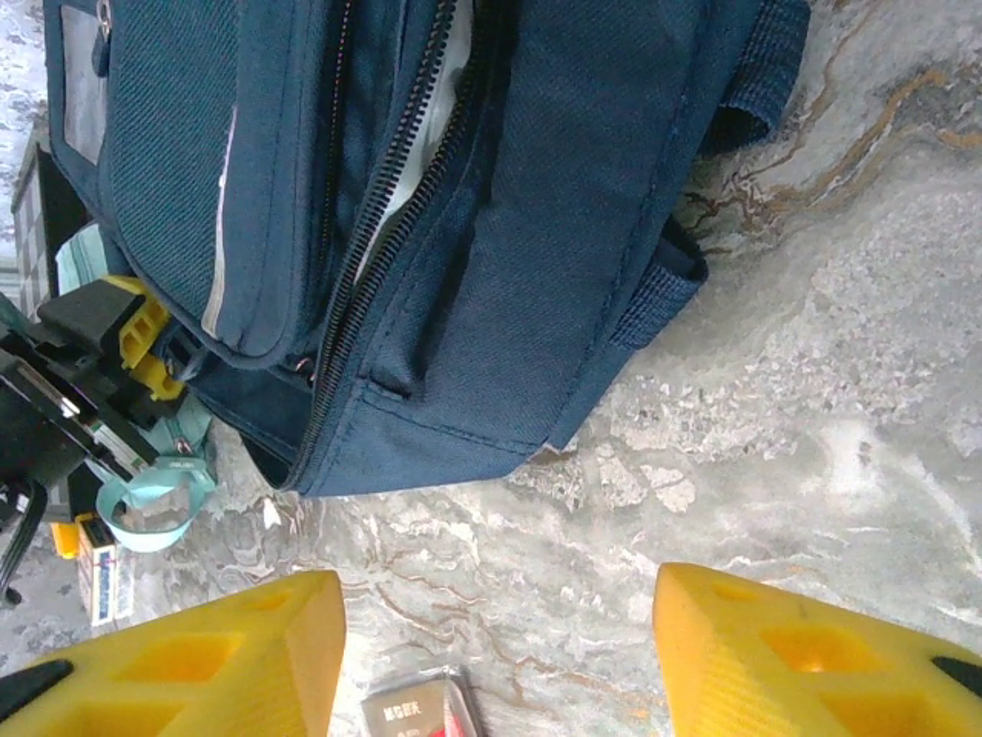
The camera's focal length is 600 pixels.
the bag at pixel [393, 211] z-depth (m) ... 0.124
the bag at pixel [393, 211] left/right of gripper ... left
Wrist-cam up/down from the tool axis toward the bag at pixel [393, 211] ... up
